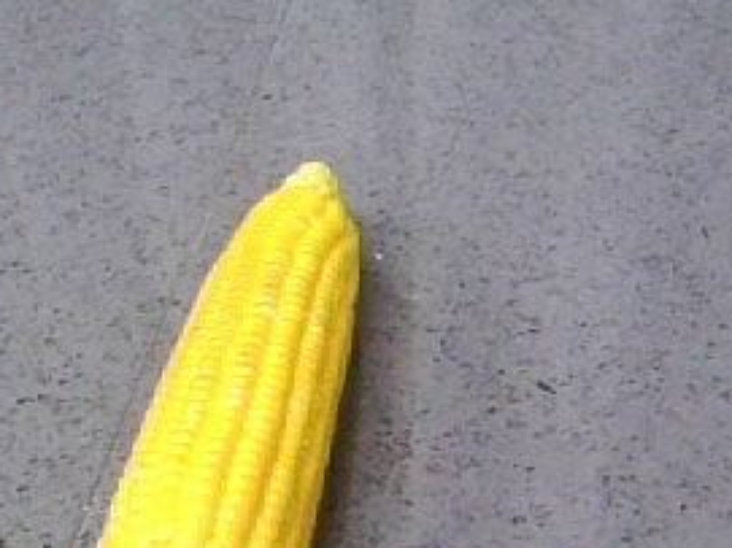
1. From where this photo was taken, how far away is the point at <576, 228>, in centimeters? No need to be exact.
46 centimeters
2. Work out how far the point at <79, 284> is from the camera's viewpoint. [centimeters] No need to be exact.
45 centimeters
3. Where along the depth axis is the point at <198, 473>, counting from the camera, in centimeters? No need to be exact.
32 centimeters
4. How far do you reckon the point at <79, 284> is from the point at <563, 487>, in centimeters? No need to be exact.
18 centimeters
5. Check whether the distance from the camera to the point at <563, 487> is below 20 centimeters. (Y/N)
N
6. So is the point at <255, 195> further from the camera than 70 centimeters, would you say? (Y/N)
N
